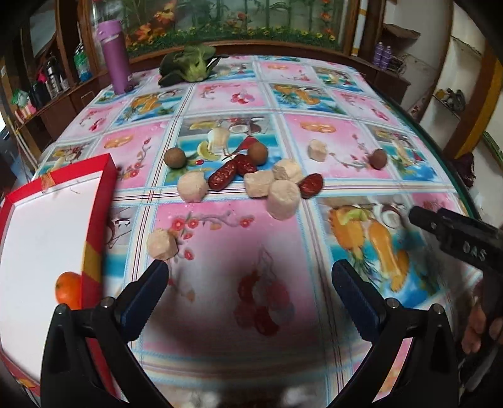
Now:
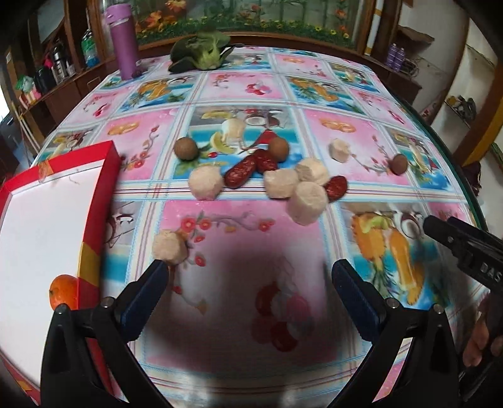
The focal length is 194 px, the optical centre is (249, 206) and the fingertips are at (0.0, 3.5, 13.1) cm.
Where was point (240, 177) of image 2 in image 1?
[221, 180]
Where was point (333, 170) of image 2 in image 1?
[311, 169]
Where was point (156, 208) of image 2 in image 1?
[150, 212]
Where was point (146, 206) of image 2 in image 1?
[141, 210]
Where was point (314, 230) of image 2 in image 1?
[292, 224]
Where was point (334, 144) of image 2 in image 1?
[311, 145]
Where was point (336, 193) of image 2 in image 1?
[311, 189]
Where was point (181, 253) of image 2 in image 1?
[172, 248]
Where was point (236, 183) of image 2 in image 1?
[219, 186]
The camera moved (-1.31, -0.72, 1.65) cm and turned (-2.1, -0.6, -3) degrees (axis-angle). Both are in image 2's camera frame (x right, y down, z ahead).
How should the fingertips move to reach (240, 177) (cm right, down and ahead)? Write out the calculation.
Same point in image 1: (221, 180)
Lens distortion: small
Without the rotation = (221, 180) rotated by (2.1, 0.6, 3) degrees = (225, 171)
Parallax in x = 225 - 240 = -15 px
Pixels from centre = 225 - 249 = -24 px
Depth = (focal length * move right - pixels from centre * move ahead) / parallax = (194 * (-1.31) - (-24) * 1.65) / (-15) = (-254.14 - (-39.6)) / (-15) = -214.54 / (-15) = 14.3 cm
Right of the camera = (x - centre x) * depth / focal length = (240 - 249) * 14.3 / 194 = -0.7 cm
Down from the camera = (y - centre y) * depth / focal length = (177 - 206) * 14.3 / 194 = -2.1 cm
From the fingertips = (right, down, depth) - fingertips = (-0.7, -2.1, 14.3) - (0.0, 3.5, 13.1) = (-0.7, -5.6, 1.2) cm
Would closing now pinch that exact spot? no
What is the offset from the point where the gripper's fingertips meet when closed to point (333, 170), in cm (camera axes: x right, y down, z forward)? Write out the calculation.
Same point in image 1: (311, 169)
Lens distortion: too large to triangulate
Depth by eye: about 17.5 cm
Right of the camera: about 8.2 cm
Down from the camera: about -3.5 cm
From the fingertips = (right, down, depth) - fingertips = (8.2, -3.5, 17.5) - (0.0, 3.5, 13.1) = (8.2, -7.0, 4.4) cm
Would closing now pinch that exact spot? no
